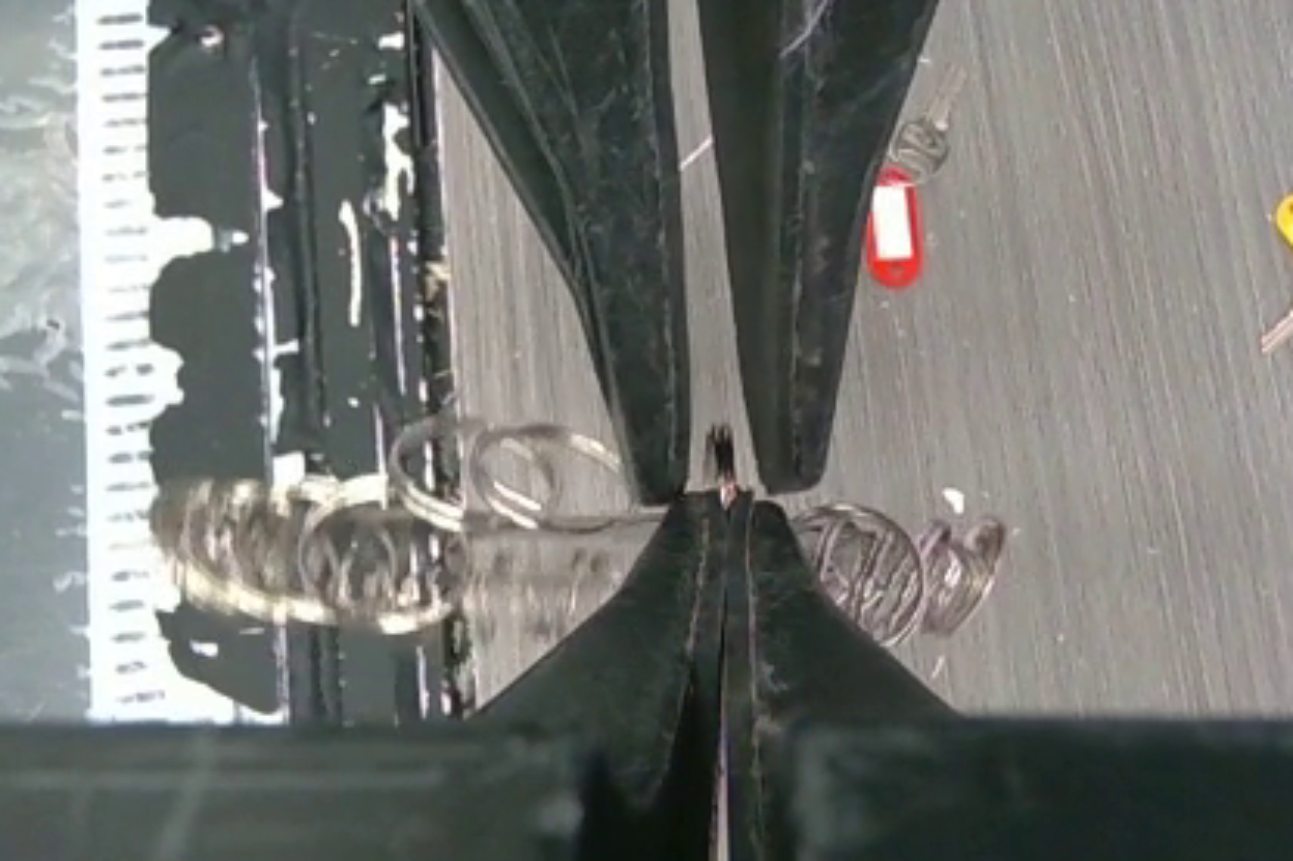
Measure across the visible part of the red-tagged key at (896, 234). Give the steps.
Real span: about 4.9 cm
Edge pixels: (896, 169), (896, 287)
Span in the image = 287 - 169 = 118 px
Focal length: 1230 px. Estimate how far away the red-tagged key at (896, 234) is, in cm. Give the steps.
Depth = focal length * real span / span in the image = 1230 * 4.9 / 118 = 51.1 cm
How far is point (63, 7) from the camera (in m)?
0.481
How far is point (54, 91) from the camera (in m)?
0.475
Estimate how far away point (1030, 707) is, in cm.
47.2
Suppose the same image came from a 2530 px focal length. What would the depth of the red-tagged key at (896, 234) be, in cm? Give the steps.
Depth = focal length * real span / span in the image = 2530 * 4.9 / 118 = 105.1 cm
